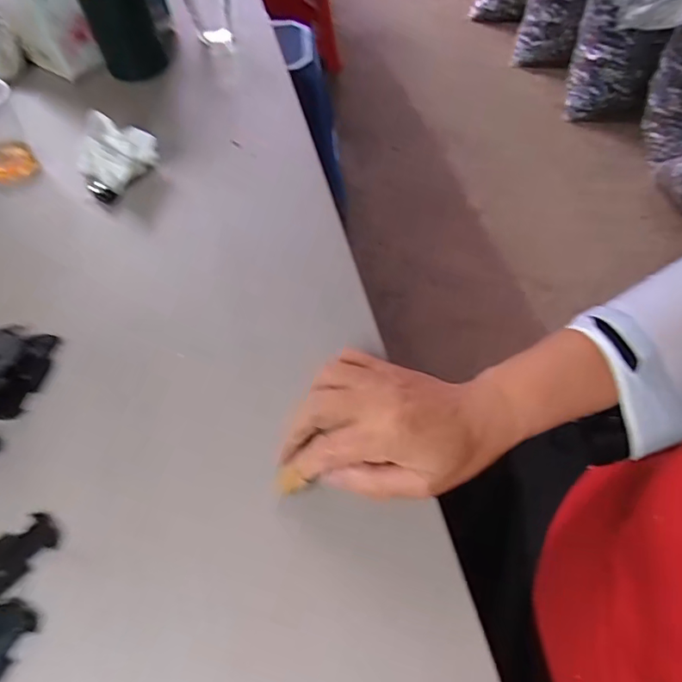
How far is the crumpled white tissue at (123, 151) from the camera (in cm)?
47.5
